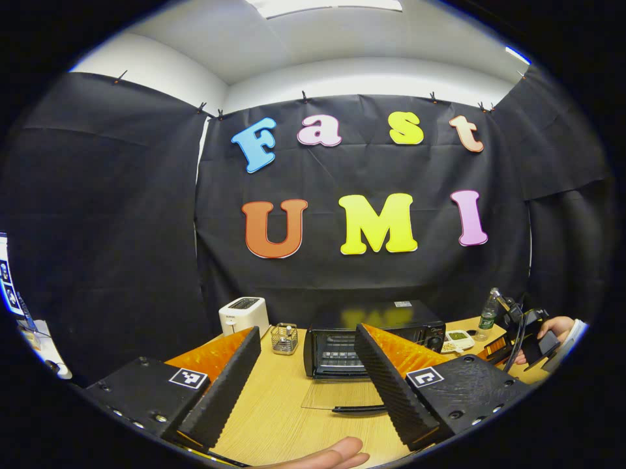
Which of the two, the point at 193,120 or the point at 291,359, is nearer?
the point at 291,359

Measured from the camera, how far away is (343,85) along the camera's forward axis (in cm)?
97.7

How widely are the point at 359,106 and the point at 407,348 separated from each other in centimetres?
121.6

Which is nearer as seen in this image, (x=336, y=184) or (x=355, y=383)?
(x=355, y=383)

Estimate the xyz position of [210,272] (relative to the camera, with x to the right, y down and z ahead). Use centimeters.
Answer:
(-48.8, 20.6, 89.7)

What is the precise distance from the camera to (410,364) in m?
0.08

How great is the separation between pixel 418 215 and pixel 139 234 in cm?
117.9

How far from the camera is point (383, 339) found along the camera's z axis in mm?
113

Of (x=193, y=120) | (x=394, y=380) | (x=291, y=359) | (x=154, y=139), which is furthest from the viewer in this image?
(x=193, y=120)

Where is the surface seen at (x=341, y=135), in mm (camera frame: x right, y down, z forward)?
(140, -553, 908)

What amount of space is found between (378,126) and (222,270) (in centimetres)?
111.0

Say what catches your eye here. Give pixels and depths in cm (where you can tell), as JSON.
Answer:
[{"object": "black electric oven", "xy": [347, 341]}, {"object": "small wire basket", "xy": [284, 337]}, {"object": "white toaster", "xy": [243, 316], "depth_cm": 56.7}]

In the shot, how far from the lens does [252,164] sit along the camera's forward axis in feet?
3.05

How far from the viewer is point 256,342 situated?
0.13 meters

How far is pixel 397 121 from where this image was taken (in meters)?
0.89

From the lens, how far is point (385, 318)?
438 mm

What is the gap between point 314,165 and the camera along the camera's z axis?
0.91 m

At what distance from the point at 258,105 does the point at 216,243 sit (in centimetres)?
97.7
